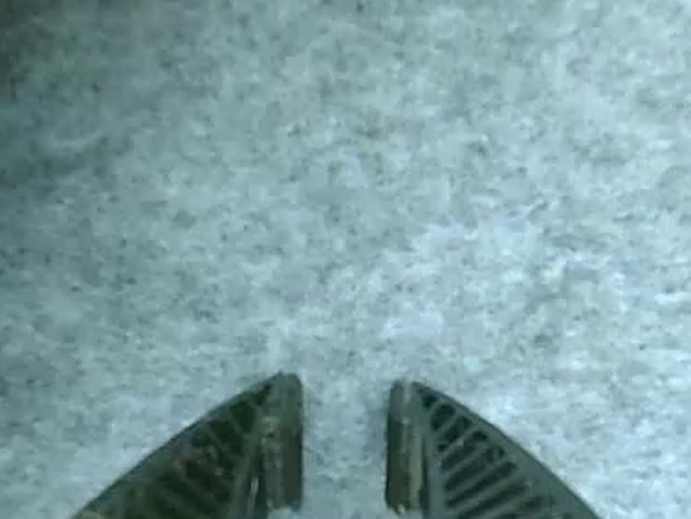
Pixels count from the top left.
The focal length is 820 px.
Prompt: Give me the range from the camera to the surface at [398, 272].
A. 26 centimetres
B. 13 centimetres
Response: B.

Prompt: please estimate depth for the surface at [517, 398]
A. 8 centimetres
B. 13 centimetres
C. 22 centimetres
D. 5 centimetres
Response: B.

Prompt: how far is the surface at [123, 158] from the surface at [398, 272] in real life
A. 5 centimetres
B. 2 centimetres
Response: A.

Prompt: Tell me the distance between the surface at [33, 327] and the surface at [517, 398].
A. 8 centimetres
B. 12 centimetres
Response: A.

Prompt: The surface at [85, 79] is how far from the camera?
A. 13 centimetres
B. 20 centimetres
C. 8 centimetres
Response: A.

